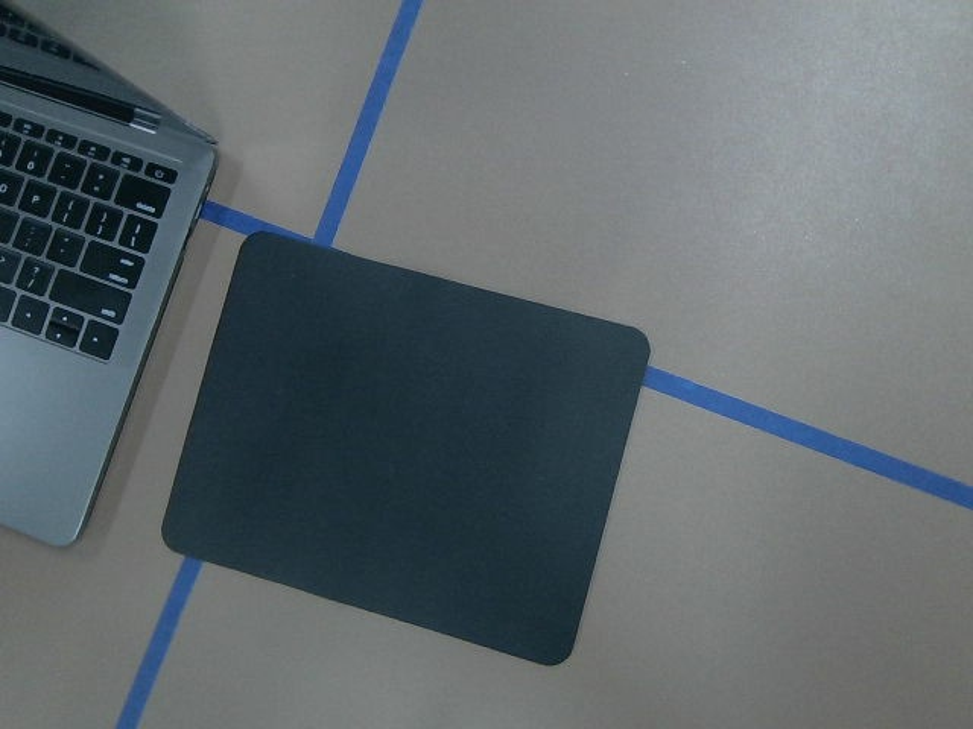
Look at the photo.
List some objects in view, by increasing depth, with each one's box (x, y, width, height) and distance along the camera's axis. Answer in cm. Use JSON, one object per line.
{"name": "black mouse pad", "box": [163, 234, 486, 430], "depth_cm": 34.1}
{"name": "gray laptop", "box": [0, 3, 216, 542], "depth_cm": 35.0}

